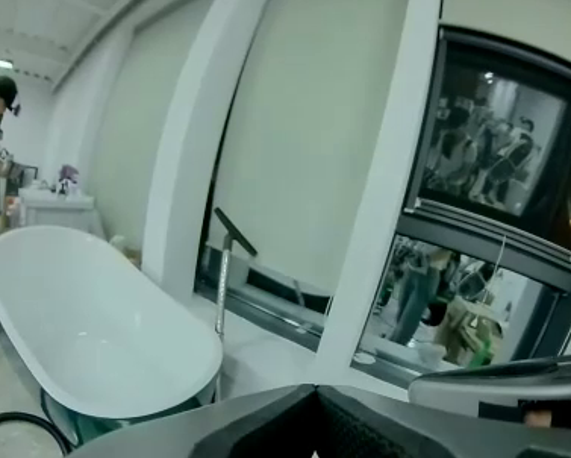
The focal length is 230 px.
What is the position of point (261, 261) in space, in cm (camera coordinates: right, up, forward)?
(-11.1, -14.5, 102.5)

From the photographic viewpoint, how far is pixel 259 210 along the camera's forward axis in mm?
1042

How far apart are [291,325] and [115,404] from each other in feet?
2.776

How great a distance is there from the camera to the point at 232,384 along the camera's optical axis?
2.521 feet

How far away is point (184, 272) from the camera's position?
114.1 cm

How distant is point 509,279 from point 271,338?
1.041 m

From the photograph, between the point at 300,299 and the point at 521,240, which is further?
the point at 300,299

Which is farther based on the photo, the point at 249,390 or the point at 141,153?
the point at 141,153

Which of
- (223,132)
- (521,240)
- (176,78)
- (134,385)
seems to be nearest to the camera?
(521,240)

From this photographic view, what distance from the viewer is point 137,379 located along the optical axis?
758 millimetres

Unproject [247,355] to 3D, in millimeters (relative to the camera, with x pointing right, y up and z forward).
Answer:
(-158, -486, 801)

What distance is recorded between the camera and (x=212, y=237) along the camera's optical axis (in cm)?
120.9

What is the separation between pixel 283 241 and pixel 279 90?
2.315ft

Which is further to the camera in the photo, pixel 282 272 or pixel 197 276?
pixel 197 276

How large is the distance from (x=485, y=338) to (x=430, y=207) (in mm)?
595

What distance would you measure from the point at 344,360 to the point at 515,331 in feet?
2.466

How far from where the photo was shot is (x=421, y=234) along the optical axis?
740mm

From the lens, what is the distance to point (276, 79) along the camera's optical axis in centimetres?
104.0

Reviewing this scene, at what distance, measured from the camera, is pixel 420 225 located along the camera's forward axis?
745 mm

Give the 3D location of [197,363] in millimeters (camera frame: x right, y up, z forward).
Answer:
(-296, -420, 641)

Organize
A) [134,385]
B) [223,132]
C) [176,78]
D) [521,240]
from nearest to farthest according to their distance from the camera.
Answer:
[521,240]
[134,385]
[223,132]
[176,78]

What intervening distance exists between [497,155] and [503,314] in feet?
2.039

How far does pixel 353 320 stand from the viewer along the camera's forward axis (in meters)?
0.561
